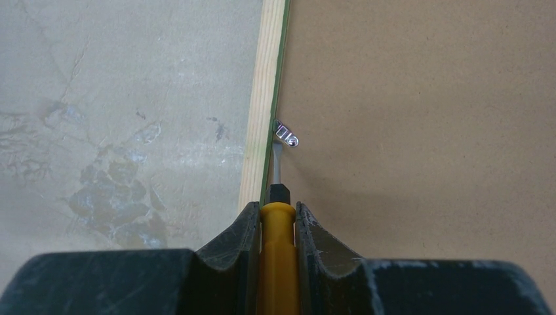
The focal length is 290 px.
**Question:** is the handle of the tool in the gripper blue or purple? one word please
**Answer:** yellow

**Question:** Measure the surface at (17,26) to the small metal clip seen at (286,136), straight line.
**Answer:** About 10.9 inches apart.

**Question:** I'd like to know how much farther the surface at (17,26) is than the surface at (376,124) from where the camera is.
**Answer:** 3.1 inches behind.

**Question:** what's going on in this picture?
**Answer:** a dark gripper is holding a screwdriver-like tool with its tip near a small metal piece at the edge of a brown board.

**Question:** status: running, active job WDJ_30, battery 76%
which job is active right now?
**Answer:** WDJ_30

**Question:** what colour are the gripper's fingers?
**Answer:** black

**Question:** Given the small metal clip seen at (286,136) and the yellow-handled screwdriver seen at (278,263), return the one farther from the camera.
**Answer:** Looks like the small metal clip.

